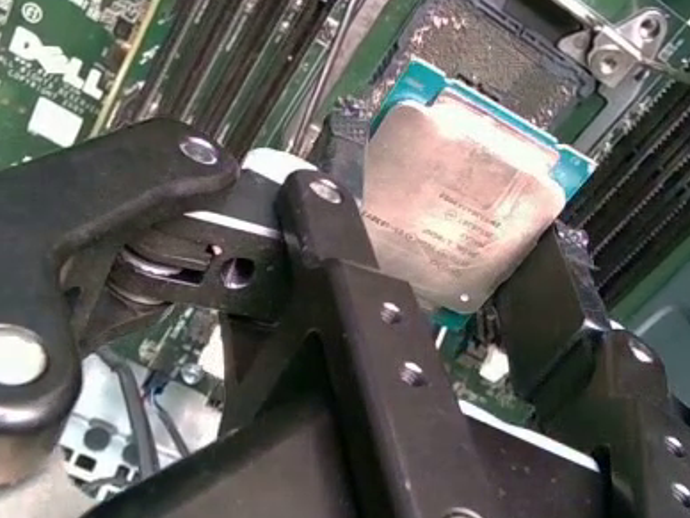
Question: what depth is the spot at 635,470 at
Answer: About 8.3 centimetres.

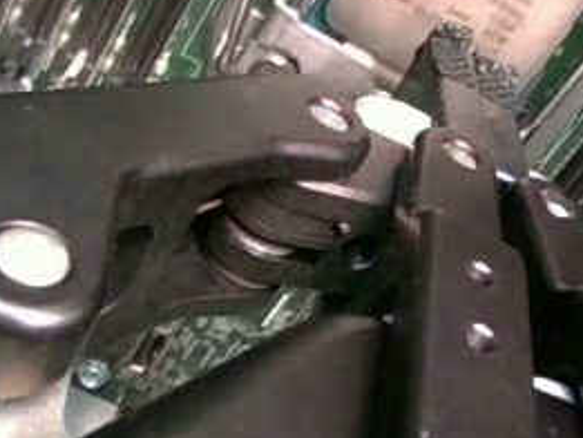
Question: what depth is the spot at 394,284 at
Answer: About 9.7 centimetres.

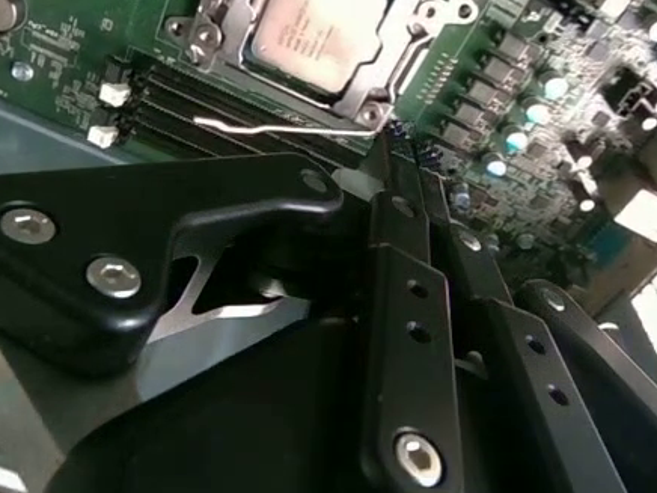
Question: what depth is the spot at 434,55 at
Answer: About 22.6 centimetres.

